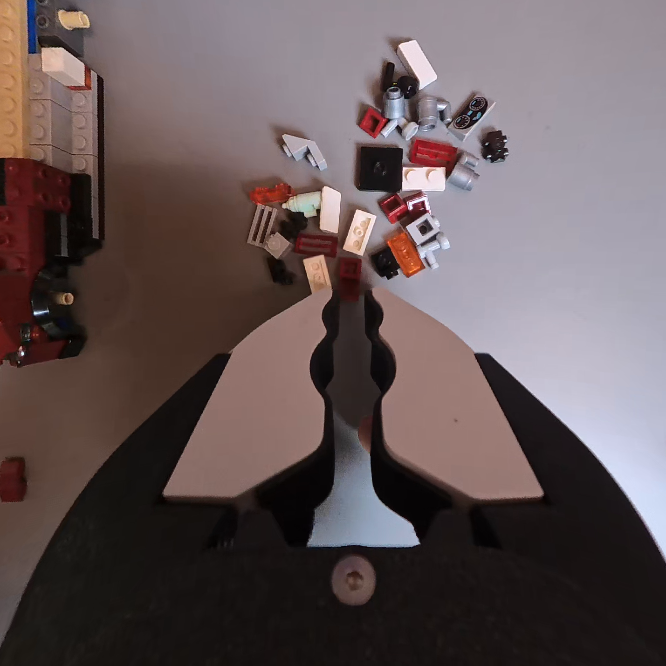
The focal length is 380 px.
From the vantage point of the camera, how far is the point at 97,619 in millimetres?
52

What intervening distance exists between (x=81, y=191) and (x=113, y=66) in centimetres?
5.3

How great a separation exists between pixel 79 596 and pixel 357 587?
0.124 feet

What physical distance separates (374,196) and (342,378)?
0.240 ft

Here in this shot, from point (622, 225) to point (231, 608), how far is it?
0.541ft

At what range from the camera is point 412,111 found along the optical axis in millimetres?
138

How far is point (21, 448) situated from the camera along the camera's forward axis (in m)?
0.174

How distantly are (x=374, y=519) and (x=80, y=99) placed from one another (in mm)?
201

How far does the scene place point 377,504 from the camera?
6.15 inches

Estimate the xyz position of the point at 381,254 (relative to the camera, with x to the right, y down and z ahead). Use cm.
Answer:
(2.0, -3.0, 14.1)

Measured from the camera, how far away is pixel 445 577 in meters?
0.050

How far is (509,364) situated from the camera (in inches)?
5.63

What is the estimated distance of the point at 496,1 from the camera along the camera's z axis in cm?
12.9

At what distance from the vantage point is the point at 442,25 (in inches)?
5.24

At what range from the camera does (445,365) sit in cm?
9.0

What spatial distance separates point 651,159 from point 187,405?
0.174 metres

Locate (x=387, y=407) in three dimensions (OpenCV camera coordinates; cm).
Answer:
(1.2, 1.6, 8.0)

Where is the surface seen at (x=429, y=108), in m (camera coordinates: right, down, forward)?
(0.036, -0.081, 0.130)
